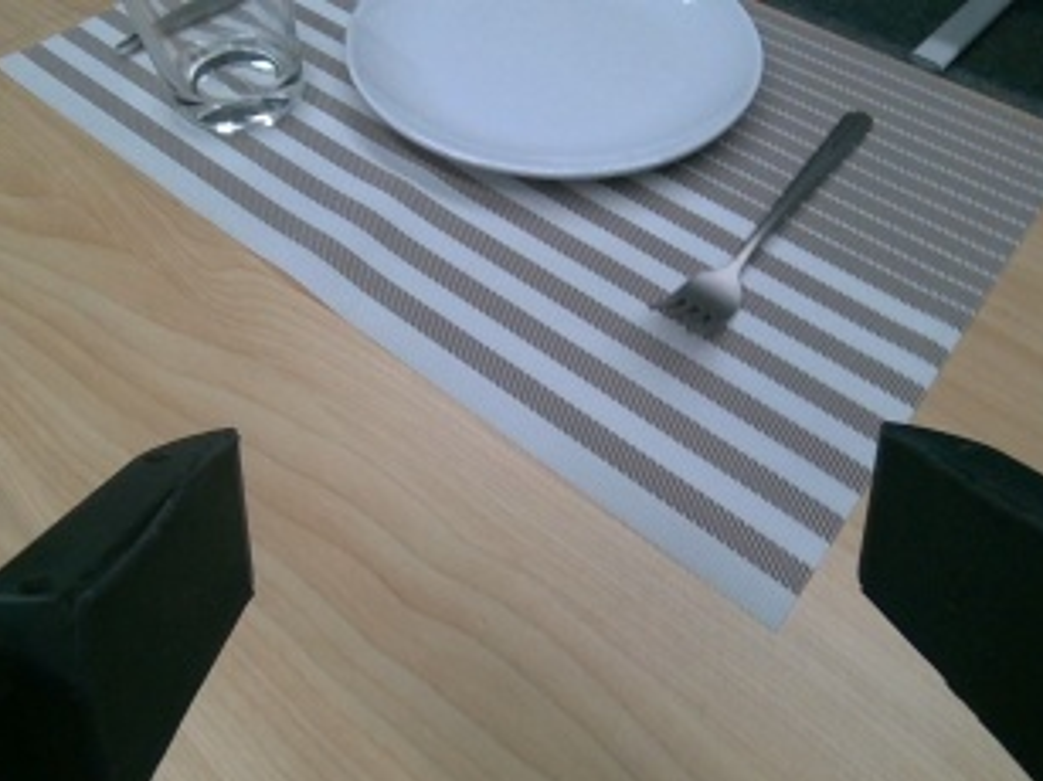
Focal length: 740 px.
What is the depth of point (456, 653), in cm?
22.2
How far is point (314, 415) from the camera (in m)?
0.265
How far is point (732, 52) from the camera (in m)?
0.356
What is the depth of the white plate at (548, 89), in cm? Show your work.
Actual size ≈ 18.0 cm
Edges: (361, 89), (755, 89)
Size in the image = 755 - 361 = 394 px
Distance from the camera = focal length × actual size / size in the image = 740 × 18.0 / 394 = 33.8 cm
